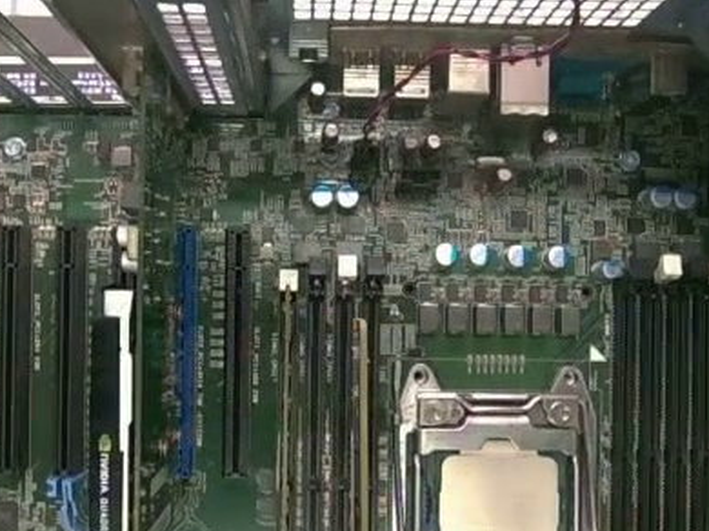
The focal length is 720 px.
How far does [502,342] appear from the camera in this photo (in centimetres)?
27.0

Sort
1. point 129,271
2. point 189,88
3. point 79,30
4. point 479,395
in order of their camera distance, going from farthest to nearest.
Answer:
point 479,395
point 189,88
point 129,271
point 79,30

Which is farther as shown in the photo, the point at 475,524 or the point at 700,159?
the point at 700,159

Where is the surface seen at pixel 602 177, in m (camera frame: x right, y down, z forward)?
(0.093, -0.033, 0.278)

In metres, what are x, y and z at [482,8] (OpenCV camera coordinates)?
(0.039, -0.079, 0.229)

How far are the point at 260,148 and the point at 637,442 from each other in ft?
0.587

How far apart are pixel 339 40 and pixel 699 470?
204 millimetres

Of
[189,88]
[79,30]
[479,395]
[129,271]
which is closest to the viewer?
[79,30]

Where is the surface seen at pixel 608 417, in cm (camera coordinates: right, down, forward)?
(9.5, 5.7, 27.2)

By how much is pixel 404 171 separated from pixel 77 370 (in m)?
0.141

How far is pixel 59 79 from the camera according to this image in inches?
9.19

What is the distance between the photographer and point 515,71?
0.248m

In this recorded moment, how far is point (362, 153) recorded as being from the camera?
266mm

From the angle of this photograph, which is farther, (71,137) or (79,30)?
(71,137)

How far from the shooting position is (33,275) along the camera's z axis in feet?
0.857

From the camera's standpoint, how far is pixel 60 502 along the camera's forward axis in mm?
255

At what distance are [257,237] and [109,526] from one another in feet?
0.385

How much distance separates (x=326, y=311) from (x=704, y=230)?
0.147 m

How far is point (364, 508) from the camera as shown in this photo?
0.855 ft

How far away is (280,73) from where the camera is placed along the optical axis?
0.266 metres

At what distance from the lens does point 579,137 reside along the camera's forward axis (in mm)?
279

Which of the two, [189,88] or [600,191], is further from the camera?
[600,191]

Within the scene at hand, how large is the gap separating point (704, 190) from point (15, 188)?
0.259m
